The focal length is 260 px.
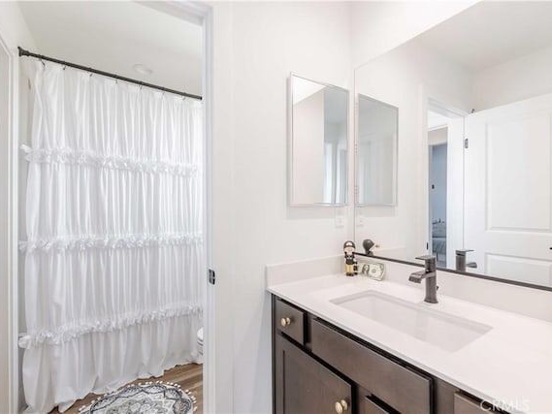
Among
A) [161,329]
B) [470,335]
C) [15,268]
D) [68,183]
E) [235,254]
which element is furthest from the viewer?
[161,329]

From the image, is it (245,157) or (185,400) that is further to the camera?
(185,400)

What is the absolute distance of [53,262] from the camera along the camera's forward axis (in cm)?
168

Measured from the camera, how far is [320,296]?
3.71 ft

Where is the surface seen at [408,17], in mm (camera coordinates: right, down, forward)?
(643, -914, 1265)

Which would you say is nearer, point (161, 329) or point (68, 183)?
point (68, 183)

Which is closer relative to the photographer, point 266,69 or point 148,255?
point 266,69

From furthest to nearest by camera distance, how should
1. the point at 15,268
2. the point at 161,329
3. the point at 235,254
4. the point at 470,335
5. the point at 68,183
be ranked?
the point at 161,329 > the point at 68,183 > the point at 15,268 > the point at 235,254 > the point at 470,335

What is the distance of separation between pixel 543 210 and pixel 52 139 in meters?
2.47

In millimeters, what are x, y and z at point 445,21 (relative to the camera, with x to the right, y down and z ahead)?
(733, -799, 1125)

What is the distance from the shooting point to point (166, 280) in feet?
6.88

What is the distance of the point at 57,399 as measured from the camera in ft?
5.51

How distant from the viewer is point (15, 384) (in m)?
1.52

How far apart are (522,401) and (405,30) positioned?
4.83 feet

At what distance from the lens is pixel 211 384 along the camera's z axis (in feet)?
3.85

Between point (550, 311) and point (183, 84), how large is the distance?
2675 mm

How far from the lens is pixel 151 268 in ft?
6.72

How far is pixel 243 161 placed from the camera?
1227 mm

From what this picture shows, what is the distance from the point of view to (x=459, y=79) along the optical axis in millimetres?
1124

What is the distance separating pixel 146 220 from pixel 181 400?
125 cm

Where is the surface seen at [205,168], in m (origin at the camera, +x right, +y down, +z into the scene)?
(-0.32, -0.17, 1.20)

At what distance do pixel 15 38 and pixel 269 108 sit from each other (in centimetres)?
148

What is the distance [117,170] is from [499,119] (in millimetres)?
2185
